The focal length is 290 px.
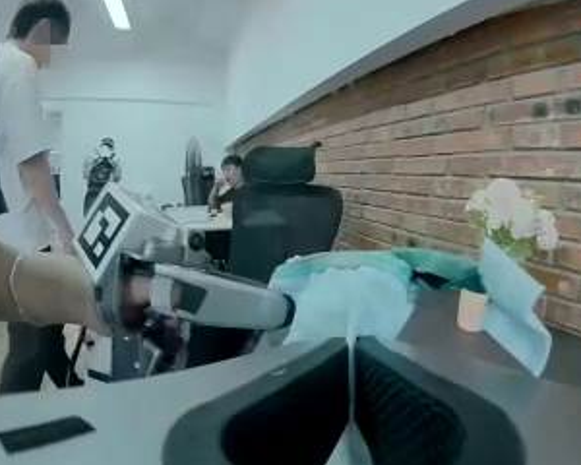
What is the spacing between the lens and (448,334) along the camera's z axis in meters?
0.499

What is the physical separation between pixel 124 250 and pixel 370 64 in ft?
3.074

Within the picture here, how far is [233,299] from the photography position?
0.634ft

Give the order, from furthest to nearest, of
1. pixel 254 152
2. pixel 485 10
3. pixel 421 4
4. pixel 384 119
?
pixel 254 152
pixel 384 119
pixel 421 4
pixel 485 10

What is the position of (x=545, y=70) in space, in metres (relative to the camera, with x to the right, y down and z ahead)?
(0.501, -0.321, 0.389)

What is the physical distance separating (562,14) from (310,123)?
134.2 centimetres

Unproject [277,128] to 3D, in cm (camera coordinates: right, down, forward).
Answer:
(-11.5, -79.5, 219.1)

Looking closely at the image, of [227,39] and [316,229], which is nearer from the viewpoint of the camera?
[316,229]

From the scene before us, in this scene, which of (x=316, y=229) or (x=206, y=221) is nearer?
(x=316, y=229)

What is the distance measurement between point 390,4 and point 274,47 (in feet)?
4.365

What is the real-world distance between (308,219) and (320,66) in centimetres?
64.9

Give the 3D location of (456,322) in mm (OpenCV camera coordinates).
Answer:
(333, 197, 536)

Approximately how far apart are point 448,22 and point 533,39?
20.3 cm

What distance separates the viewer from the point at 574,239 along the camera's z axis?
0.392m

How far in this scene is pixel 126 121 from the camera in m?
4.078

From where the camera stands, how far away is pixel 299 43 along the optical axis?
52.11 inches

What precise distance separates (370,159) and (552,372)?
2.895ft

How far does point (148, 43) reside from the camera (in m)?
3.807

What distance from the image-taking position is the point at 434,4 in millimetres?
488

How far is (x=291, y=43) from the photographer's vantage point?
1.421 metres

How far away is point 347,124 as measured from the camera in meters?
1.184

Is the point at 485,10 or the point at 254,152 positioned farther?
the point at 254,152

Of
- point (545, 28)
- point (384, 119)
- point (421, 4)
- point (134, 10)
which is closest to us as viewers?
point (545, 28)
